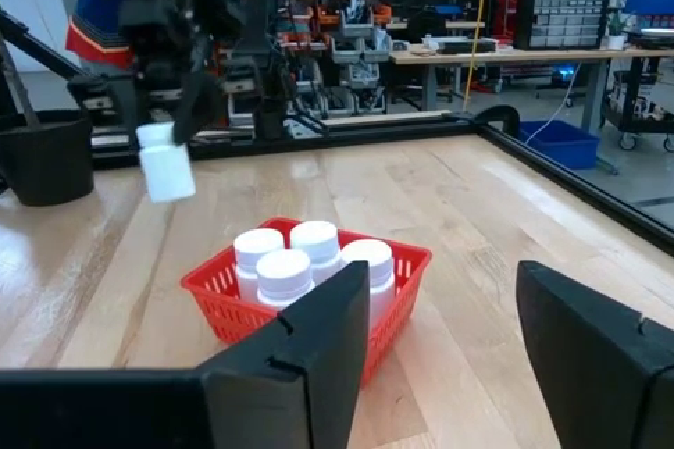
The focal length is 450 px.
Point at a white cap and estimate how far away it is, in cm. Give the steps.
Pixel: (261, 241)
Endpoints: (237, 261), (275, 230)
Span in the image = √((275 − 237)² + (261 − 230)²) = 49 px
Physical span ≈ 3.6 cm
Distance = focal length × physical span / span in the image = 450 × 3.6 / 49 = 33.1 cm
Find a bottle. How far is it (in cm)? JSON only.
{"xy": [314, 234], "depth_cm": 34.1}
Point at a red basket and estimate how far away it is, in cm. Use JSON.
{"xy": [236, 317], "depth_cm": 30.2}
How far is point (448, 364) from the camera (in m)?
0.315
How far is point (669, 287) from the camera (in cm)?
39.4
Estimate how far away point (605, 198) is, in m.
0.527
